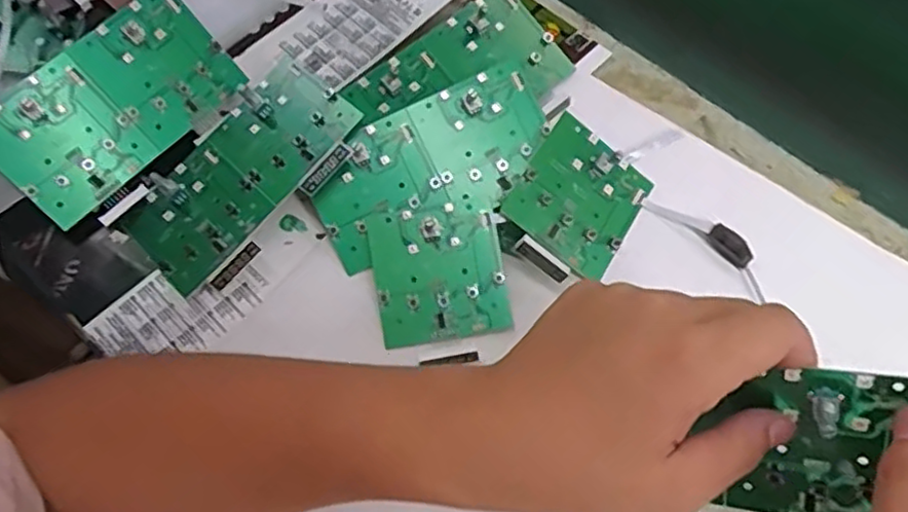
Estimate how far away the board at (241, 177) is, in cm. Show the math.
Edge pixels: (318, 80), (152, 259)
Real size ≈ 15.2 cm
Apparent size = sqrt((318 - 152)^2 + (259 - 80)^2) = 244 px
Focal length ≈ 680 px
Distance from the camera = focal length * real size / apparent size = 680 * 15.2 / 244 = 42.4 cm
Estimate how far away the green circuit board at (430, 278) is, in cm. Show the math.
Edge pixels: (427, 209), (448, 340)
Real size ≈ 7.8 cm
Apparent size = sqrt((448 - 427)^2 + (340 - 209)^2) = 133 px
Distance from the camera = focal length * real size / apparent size = 680 * 7.8 / 133 = 39.9 cm
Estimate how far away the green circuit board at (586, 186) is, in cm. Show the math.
Edge pixels: (612, 149), (545, 248)
Real size ≈ 7.3 cm
Apparent size = sqrt((612 - 545)^2 + (248 - 149)^2) = 120 px
Distance from the camera = focal length * real size / apparent size = 680 * 7.3 / 120 = 41.4 cm
